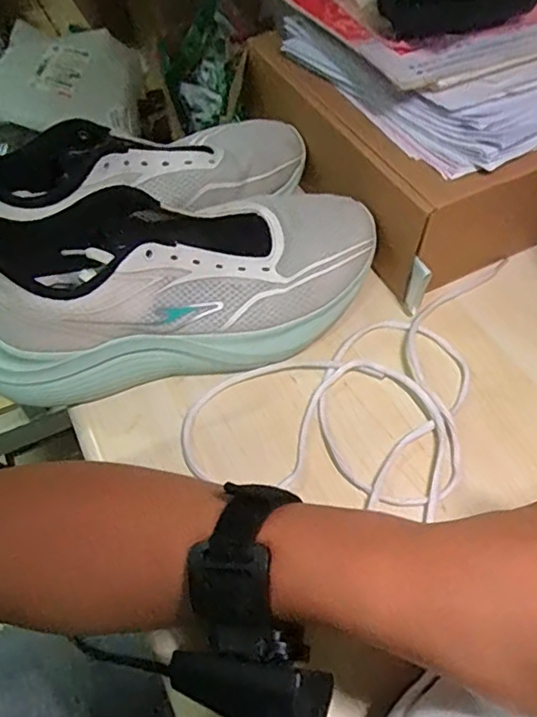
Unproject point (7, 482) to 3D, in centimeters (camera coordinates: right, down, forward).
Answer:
(-14.3, 6.8, 29.9)

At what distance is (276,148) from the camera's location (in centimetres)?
43.8

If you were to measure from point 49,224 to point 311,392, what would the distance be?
198 millimetres

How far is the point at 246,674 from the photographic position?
238 millimetres

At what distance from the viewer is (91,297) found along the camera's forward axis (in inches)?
12.66

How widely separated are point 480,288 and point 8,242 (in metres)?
0.33

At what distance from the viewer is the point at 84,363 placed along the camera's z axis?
34.6 cm

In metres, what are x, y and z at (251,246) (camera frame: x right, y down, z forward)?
(-0.012, -0.074, 0.374)

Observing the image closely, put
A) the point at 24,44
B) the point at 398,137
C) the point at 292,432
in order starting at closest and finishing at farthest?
the point at 292,432, the point at 398,137, the point at 24,44

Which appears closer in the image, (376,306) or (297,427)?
(297,427)

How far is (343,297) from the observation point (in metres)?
0.39

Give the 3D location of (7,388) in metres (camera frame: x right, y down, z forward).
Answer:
(-0.165, 0.019, 0.347)

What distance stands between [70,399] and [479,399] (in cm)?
27.2

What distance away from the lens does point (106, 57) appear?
1053 millimetres

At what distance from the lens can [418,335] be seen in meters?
0.40

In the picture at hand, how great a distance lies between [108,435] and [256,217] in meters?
0.18

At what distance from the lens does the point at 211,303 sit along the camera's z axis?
1.178ft

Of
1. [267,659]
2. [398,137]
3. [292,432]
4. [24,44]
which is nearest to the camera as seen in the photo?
[267,659]

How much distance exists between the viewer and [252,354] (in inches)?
14.97

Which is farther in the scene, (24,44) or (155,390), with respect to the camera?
(24,44)

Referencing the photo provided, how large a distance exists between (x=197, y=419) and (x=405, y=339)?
0.16 metres

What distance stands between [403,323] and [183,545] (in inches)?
9.41
